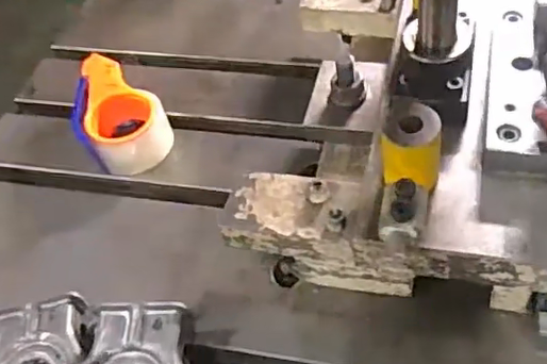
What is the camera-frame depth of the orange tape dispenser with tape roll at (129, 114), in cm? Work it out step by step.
Edges: (82, 61), (163, 161)
Physical size parallel to the image plane ≈ 15.6 cm
Size in the image = sqrt((163 - 82)^2 + (161 - 61)^2) = 129 px
Focal length ≈ 620 px
Distance from the camera = focal length * physical size / size in the image = 620 * 15.6 / 129 = 75.0 cm
